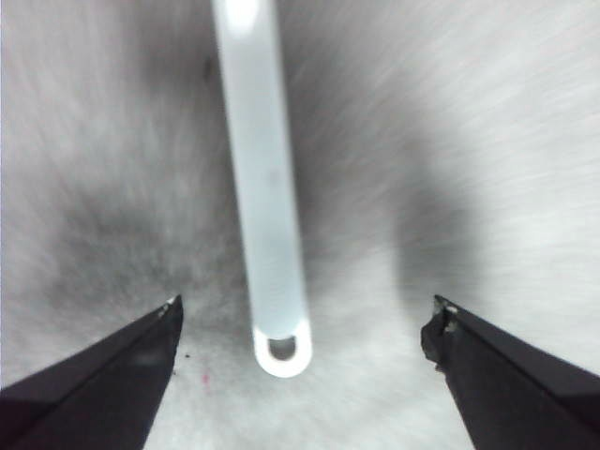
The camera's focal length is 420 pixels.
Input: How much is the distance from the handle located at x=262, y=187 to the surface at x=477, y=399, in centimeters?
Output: Around 9.6cm.
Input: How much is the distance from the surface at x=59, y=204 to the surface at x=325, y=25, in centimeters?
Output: Around 11.7cm.
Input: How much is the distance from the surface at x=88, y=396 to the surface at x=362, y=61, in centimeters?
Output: Around 14.1cm.
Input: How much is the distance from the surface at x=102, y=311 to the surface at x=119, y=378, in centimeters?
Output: Around 6.0cm.
